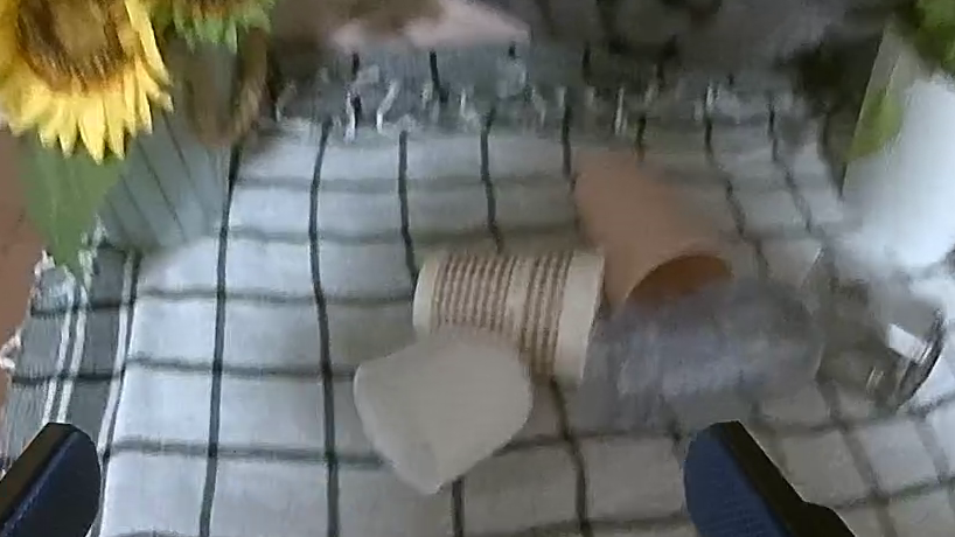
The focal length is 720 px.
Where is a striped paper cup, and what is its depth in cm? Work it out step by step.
Position in the image: (511, 304)
Opposite edges: (423, 267), (597, 321)
Size in pixels = sqrt((597 - 423)^2 + (321 - 267)^2) = 182 px
True size ≈ 9.4 cm
Distance = focal length * true size / size in pixels = 720 * 9.4 / 182 = 37.2 cm
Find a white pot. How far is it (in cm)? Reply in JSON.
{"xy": [943, 146], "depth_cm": 36.5}
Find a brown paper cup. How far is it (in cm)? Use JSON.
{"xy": [652, 234], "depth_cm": 37.0}
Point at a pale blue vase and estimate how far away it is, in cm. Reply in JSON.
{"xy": [166, 186], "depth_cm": 40.9}
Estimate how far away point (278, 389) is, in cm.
37.4
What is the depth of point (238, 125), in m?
0.416
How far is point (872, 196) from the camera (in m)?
0.442
